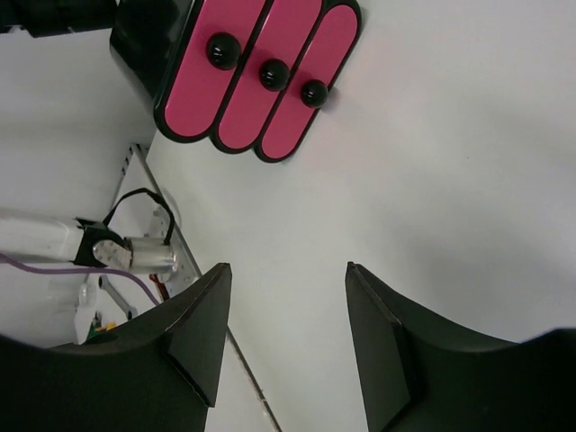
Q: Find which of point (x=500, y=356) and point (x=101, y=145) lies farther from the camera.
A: From the camera's viewpoint, the farther of point (x=500, y=356) and point (x=101, y=145) is point (x=101, y=145).
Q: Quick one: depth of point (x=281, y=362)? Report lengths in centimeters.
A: The picture puts point (x=281, y=362) at a depth of 44 centimeters.
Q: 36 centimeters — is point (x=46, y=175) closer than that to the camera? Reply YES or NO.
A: NO
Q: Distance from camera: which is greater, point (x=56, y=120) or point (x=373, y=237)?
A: Of point (x=56, y=120) and point (x=373, y=237), the one farther from the camera is point (x=56, y=120).
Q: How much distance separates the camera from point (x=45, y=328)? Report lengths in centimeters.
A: The picture puts point (x=45, y=328) at a depth of 104 centimeters.
